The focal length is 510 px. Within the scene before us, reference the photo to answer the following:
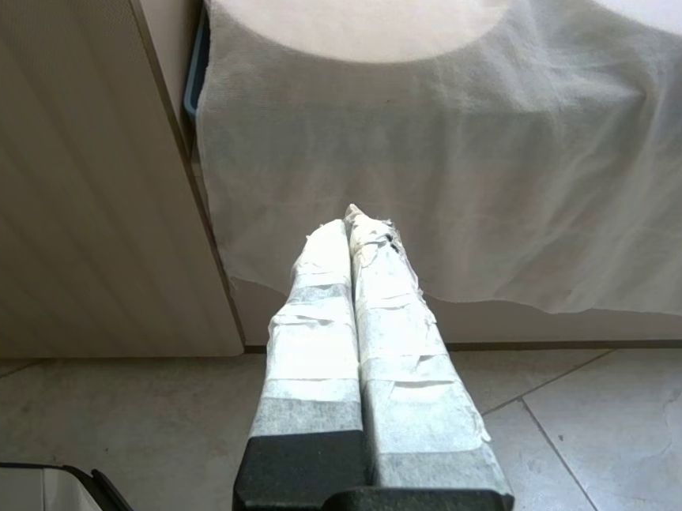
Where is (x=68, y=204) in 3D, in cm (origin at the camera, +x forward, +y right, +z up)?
(38.9, -21.9, 4.1)

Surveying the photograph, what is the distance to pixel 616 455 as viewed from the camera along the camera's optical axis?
2.173 ft

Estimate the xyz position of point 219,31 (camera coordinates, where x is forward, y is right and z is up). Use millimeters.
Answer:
(345, -85, 155)

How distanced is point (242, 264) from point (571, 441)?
0.493 m

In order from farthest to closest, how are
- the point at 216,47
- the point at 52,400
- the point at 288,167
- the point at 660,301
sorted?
1. the point at 52,400
2. the point at 660,301
3. the point at 288,167
4. the point at 216,47

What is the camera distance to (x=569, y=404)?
0.696 meters

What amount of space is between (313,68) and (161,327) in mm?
384

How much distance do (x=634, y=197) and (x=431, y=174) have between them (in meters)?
0.172

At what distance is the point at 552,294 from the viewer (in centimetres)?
53.4

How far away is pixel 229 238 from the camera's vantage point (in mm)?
447

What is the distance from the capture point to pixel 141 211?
0.401 meters

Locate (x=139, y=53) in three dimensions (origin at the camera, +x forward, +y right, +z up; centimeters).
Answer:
(28.1, -11.6, 11.5)

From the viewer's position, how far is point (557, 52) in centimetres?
37.8

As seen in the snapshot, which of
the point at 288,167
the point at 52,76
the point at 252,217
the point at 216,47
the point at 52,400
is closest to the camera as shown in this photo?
the point at 52,76

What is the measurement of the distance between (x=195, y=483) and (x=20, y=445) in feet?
0.810

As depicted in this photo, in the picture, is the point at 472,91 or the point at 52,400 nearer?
the point at 472,91

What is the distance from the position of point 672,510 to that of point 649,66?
0.548 metres

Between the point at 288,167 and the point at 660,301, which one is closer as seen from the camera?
the point at 288,167

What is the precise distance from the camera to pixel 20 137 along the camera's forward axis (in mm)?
327

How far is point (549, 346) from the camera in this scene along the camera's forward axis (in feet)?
2.380

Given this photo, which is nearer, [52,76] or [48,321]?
[52,76]

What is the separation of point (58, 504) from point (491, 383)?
1.772 feet

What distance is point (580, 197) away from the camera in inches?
16.52
